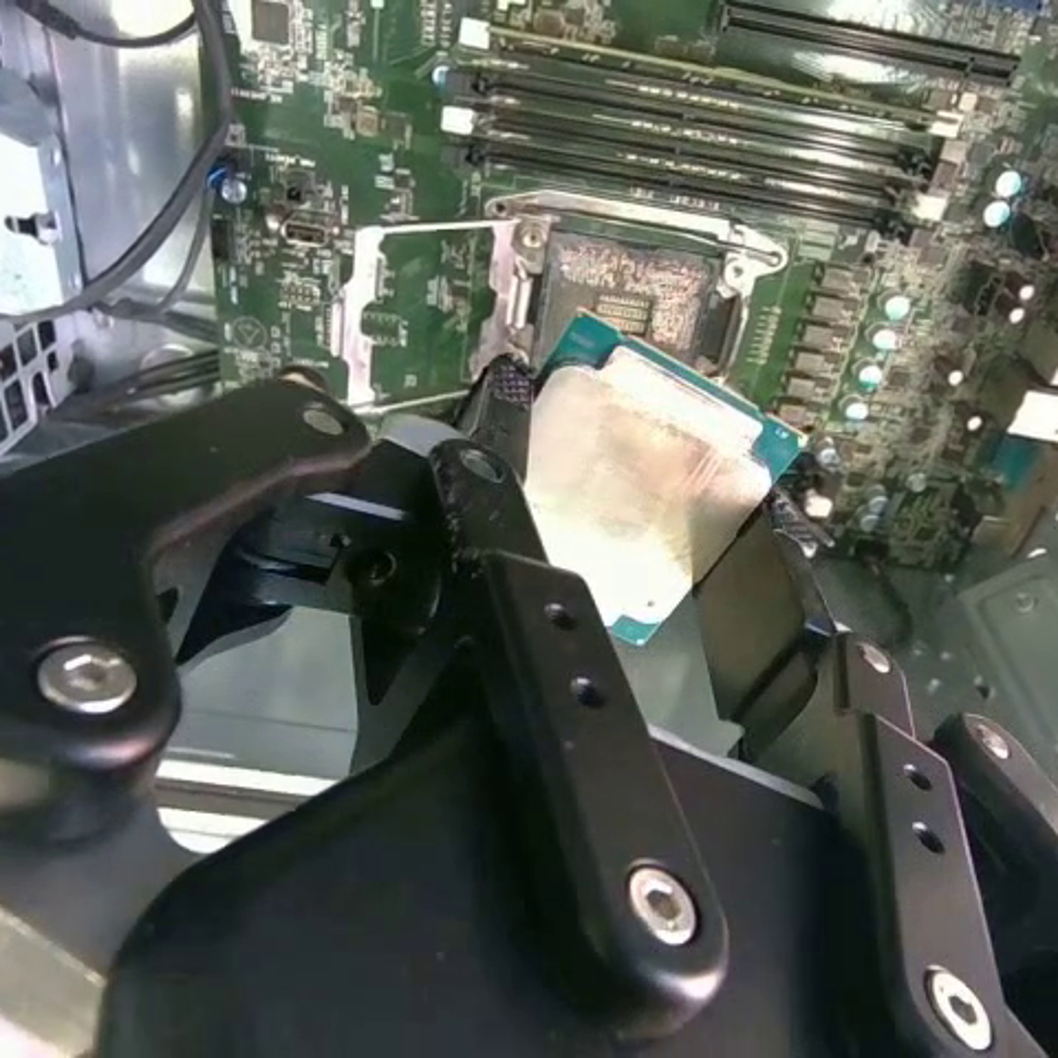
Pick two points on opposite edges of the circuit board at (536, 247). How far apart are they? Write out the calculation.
Actual size ~ 28.5 cm
Edge pixels: (215, 221), (1052, 290)
Apparent size = sqrt((1052 - 215)**2 + (290 - 221)**2) = 840 px
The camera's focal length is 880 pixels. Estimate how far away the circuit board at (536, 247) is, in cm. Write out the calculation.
Depth = focal length * actual size / apparent size = 880 * 28.5 / 840 = 29.9 cm
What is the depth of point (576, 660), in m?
0.081
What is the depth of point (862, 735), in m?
0.096
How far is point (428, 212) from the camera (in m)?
0.290
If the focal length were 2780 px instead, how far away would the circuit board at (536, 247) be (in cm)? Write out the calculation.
Depth = focal length * actual size / apparent size = 2780 * 28.5 / 840 = 94.3 cm
